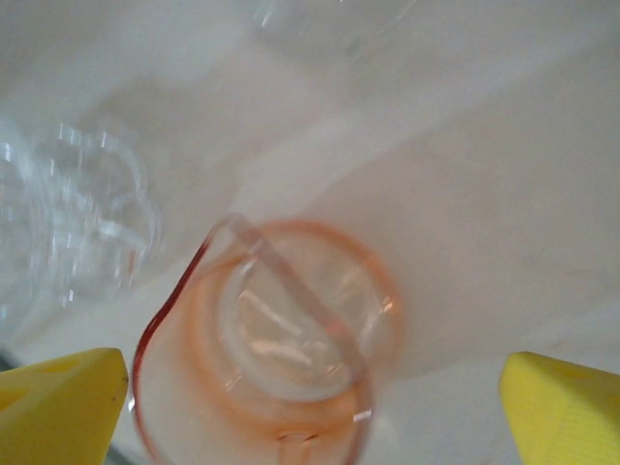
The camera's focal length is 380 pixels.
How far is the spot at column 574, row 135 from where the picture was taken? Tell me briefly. 17.3cm or so.
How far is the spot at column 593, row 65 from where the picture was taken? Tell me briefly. 17.0cm or so.
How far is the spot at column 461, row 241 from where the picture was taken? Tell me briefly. 18.4cm or so.
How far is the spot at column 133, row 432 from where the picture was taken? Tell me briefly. 21.9cm or so.
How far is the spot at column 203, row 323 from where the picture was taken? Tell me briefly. 20.5cm or so.
